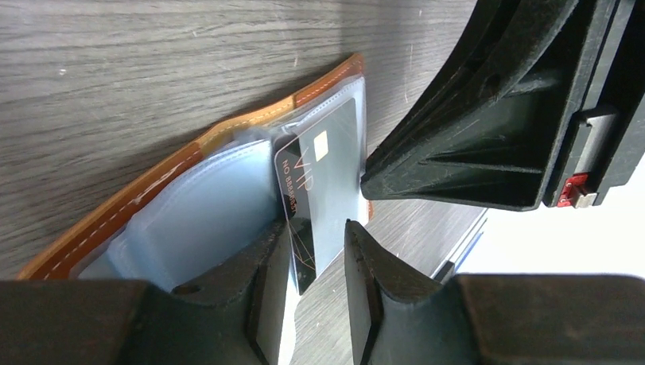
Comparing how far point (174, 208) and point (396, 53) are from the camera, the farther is point (396, 53).
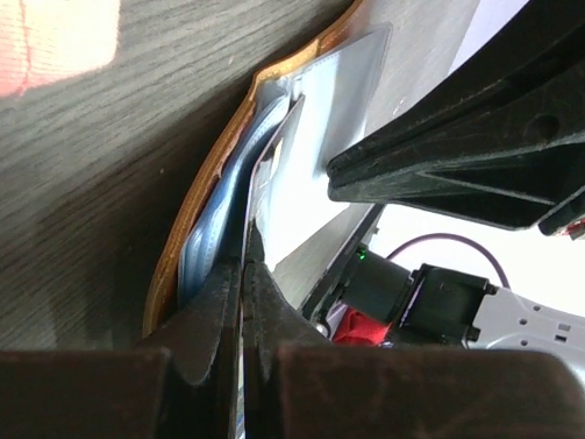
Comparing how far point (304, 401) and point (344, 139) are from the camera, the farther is point (344, 139).
